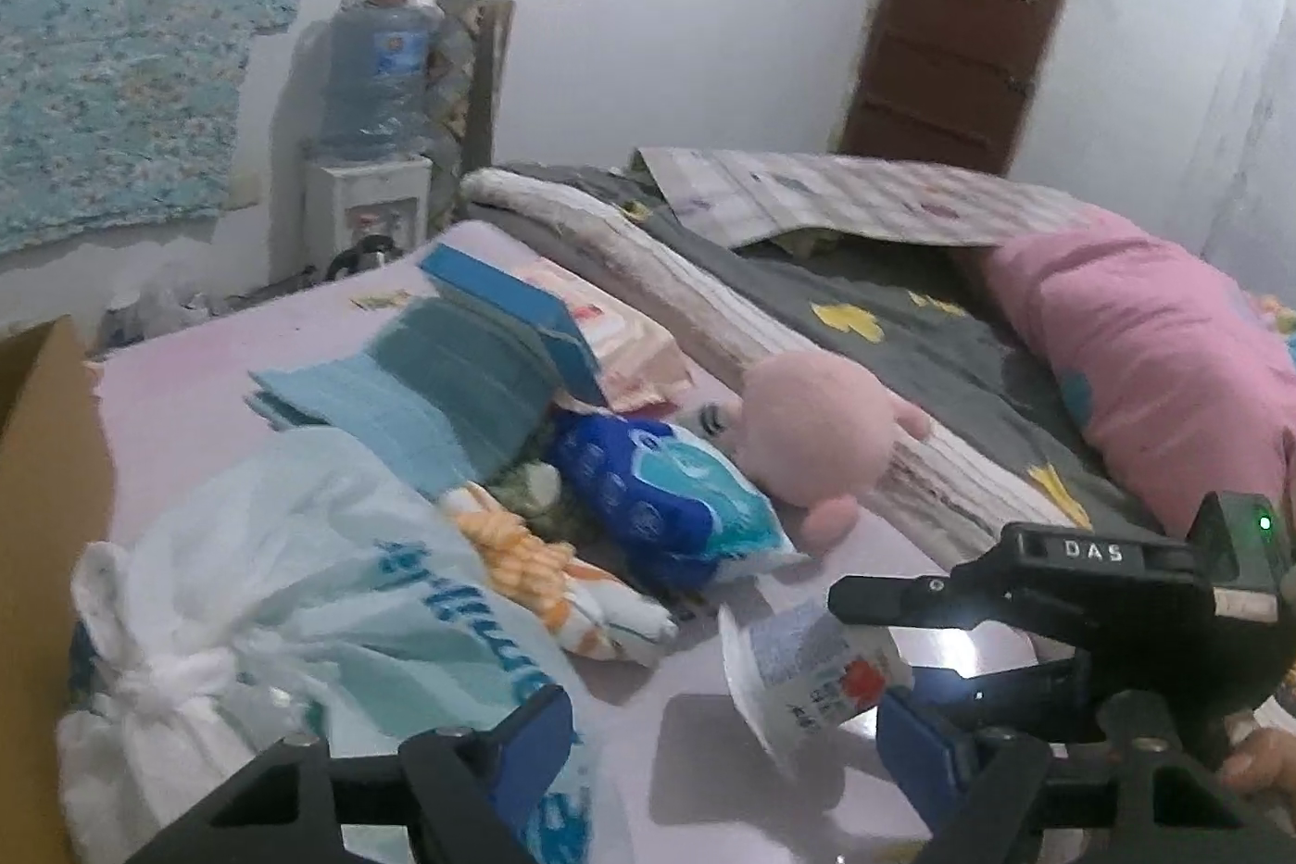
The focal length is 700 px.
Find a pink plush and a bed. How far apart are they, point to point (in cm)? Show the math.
Pink plush: at (812, 434), depth: about 36.9 cm
Bed: at (210, 369), depth: about 41.4 cm
Gap across the image: about 44.8 cm
Depth gap = 41.4 - 36.9 = 4.5 cm
Distance = sqrt(gap across the image^2 + depth gap^2) = sqrt(44.8^2 + 4.5^2) = 45.0 cm
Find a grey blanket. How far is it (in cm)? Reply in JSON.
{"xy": [914, 342], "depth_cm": 57.9}
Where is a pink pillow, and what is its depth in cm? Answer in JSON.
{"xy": [1146, 351], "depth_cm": 46.6}
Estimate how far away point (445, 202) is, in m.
1.527
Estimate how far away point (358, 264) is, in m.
1.256
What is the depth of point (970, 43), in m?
2.015
